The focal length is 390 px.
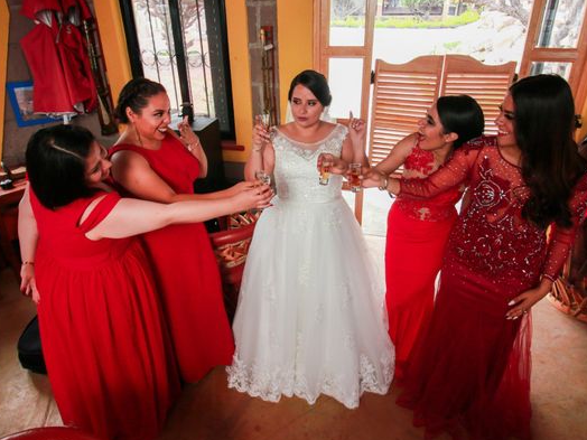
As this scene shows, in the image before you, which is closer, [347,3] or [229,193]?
[229,193]

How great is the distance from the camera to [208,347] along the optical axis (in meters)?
2.41

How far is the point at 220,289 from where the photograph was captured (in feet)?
7.45

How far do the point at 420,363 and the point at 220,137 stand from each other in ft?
9.26

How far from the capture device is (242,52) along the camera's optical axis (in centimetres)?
364

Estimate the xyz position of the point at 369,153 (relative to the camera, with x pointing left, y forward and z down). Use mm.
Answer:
(-813, 4180, -713)

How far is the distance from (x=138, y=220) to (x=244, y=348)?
1216 mm

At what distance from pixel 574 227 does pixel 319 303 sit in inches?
48.6

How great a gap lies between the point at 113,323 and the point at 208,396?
892mm

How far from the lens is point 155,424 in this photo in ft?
6.91

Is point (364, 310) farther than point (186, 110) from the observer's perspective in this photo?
No

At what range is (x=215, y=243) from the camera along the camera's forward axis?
7.61 feet

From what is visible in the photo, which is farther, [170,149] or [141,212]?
[170,149]

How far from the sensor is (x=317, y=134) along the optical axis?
213 cm

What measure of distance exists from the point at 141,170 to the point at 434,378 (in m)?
1.81

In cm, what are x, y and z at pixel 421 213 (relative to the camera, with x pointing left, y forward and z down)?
(-70, 213, -4)

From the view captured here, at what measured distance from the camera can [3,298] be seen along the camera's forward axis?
3.30 metres

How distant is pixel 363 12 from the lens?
3.30 m

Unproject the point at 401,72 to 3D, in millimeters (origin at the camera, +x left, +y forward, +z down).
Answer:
(-1026, 3653, -1404)

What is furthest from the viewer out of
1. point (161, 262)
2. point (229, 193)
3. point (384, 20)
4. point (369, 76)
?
point (384, 20)

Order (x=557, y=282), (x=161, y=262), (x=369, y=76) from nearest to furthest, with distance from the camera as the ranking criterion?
(x=161, y=262), (x=557, y=282), (x=369, y=76)

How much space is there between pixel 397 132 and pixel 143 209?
3029 millimetres

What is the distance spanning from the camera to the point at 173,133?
6.68 ft
